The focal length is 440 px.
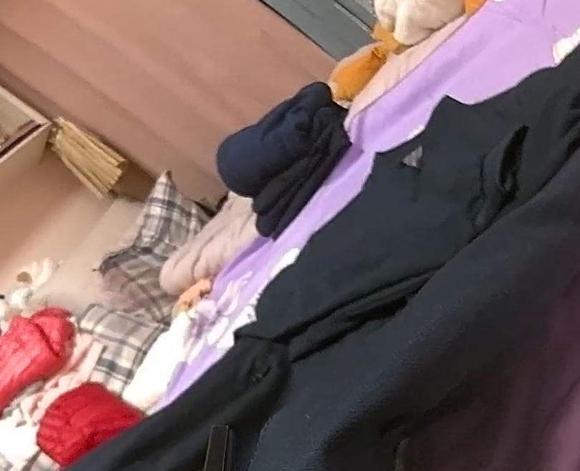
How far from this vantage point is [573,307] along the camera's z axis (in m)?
0.213

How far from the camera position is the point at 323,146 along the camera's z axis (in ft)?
2.872

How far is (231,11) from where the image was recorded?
1.461 meters

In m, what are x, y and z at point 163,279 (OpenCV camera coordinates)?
(-0.392, 0.132, 1.332)

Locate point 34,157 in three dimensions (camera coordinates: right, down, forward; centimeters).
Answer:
(-121.8, -43.6, 187.8)

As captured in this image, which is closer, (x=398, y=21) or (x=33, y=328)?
(x=398, y=21)

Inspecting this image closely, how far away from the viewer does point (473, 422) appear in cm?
21.9

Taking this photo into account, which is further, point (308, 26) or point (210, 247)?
point (308, 26)

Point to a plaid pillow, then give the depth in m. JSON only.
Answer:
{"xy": [167, 226], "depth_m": 1.601}

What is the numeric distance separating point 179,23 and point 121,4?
267mm

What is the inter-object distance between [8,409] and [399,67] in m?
1.317

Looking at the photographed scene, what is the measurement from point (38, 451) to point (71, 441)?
11.29 inches

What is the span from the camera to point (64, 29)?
1612 millimetres

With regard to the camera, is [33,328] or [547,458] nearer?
[547,458]

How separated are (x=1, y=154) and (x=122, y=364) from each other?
1.224 m

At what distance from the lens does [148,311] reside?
1.357 m

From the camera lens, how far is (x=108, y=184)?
194.5cm

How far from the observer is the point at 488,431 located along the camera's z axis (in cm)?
20.7
